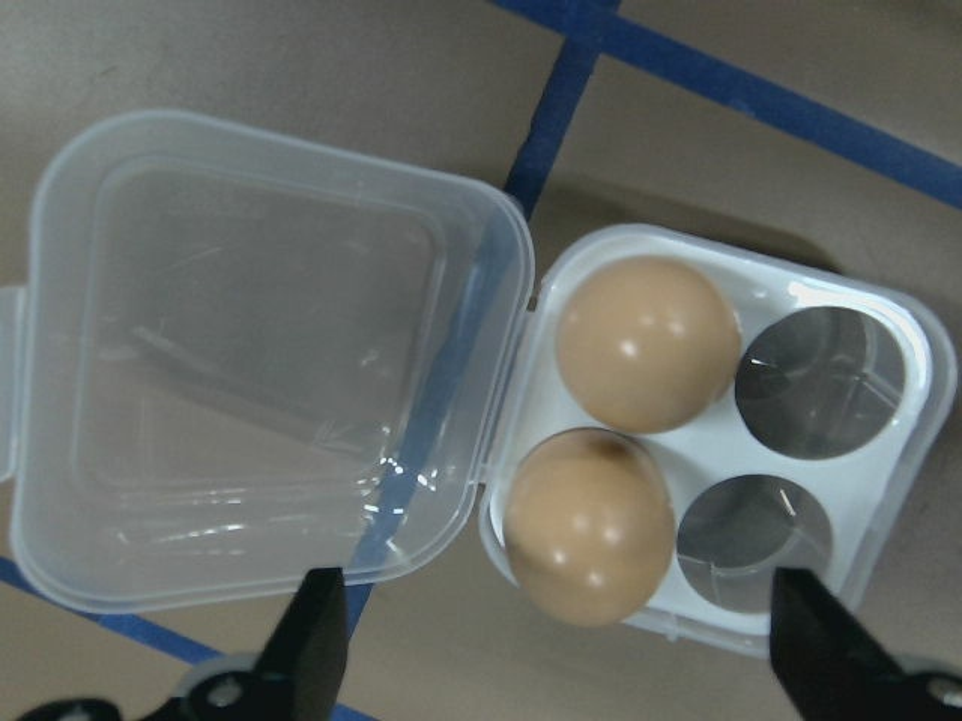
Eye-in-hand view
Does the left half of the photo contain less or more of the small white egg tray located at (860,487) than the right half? Less
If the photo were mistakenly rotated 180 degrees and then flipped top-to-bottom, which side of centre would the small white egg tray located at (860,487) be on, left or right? Left
